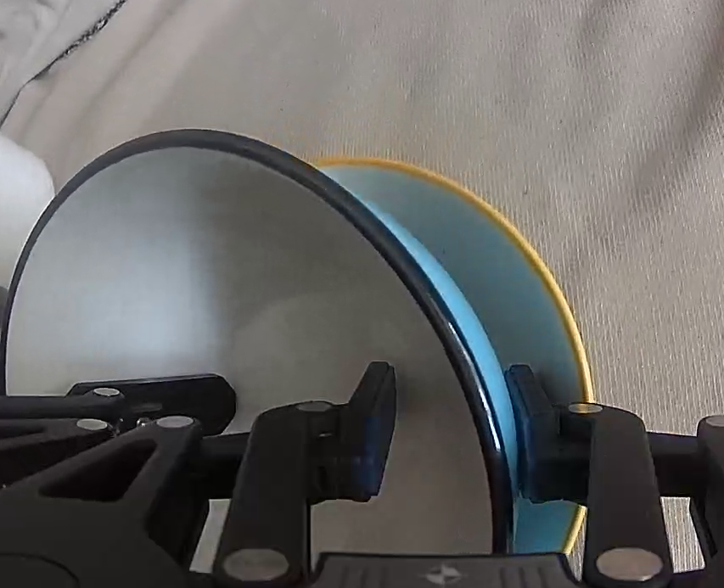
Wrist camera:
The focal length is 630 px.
Operator: Which object, point (19, 8) or point (57, 354), has more distance to the camera?
Robot: point (19, 8)
Operator: Tell me how far into the scene point (365, 94) sits, measured from the camera.
Robot: approx. 26.6 cm
Operator: is point (616, 459) behind point (136, 261) depth-wise
Robot: no
Operator: Find the depth of point (192, 232).
Robot: approx. 15.8 cm
Operator: Please report the distance between the lens and point (140, 492).
Robot: approx. 7.3 cm
Operator: how far apart point (19, 8) and point (136, 261)
Robot: approx. 44.4 cm
